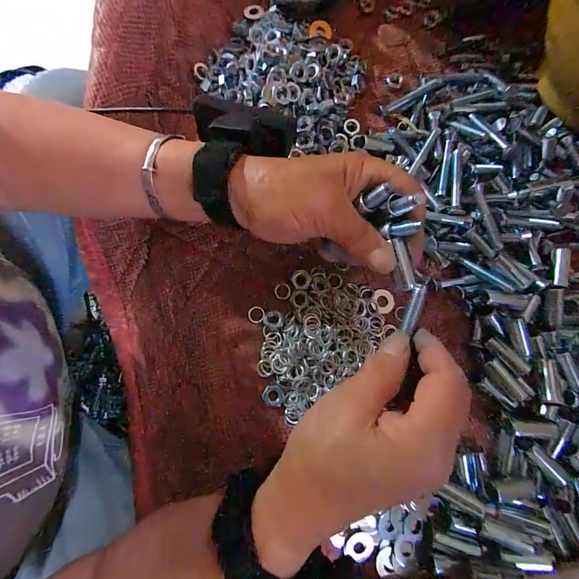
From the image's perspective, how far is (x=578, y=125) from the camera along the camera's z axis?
26.0cm

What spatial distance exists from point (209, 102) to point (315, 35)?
123 mm

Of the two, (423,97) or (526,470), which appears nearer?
(526,470)

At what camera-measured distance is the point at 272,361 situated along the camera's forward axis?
0.245 m

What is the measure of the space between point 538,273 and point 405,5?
301mm

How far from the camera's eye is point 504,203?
257 mm

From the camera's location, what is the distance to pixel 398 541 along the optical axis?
222 mm

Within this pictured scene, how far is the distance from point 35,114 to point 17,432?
0.755 ft

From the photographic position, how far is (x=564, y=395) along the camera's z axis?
0.744ft

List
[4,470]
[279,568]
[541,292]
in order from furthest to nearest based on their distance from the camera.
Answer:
[541,292] > [4,470] > [279,568]

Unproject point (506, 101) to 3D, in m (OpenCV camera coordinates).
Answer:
(0.200, -0.174, 0.276)

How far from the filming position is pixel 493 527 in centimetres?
21.1

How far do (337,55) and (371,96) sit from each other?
0.049 m

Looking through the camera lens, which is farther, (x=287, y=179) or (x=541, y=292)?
(x=541, y=292)

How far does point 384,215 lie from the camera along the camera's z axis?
0.610ft

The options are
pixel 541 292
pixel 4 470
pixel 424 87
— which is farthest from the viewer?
pixel 424 87

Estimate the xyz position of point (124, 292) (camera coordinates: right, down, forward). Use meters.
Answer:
(-0.171, 0.003, 0.310)

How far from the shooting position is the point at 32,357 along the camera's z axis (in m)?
0.228

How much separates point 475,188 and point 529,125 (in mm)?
79

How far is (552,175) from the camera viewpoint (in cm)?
26.1

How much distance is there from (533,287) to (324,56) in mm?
282

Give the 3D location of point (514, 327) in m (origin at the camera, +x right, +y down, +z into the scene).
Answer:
(0.183, 0.031, 0.242)

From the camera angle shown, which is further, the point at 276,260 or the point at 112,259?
the point at 112,259
